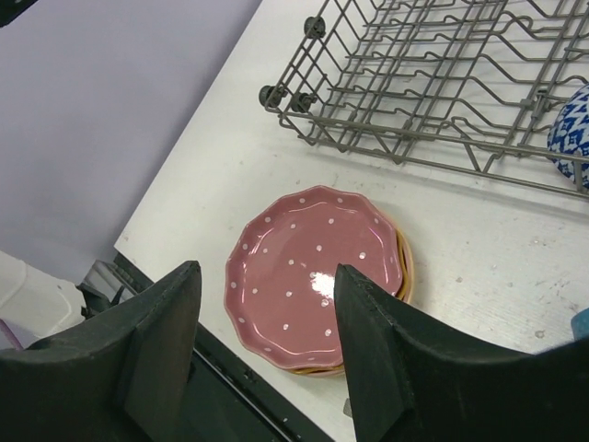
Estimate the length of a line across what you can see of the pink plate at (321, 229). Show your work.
Physical size ≈ 19.5 cm
Edge pixels: (250, 349), (367, 200)
Size in the image = √((367 - 250)² + (349 - 200)²) = 189 px
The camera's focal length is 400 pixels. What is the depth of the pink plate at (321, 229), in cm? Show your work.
Depth = focal length · physical size / size in the image = 400 · 19.5 / 189 = 41.3 cm
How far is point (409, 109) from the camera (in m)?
0.50
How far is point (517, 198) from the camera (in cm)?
38.1
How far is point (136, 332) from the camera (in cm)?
8.1
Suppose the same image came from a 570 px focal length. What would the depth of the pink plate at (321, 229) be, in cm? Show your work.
Depth = focal length · physical size / size in the image = 570 · 19.5 / 189 = 58.8 cm
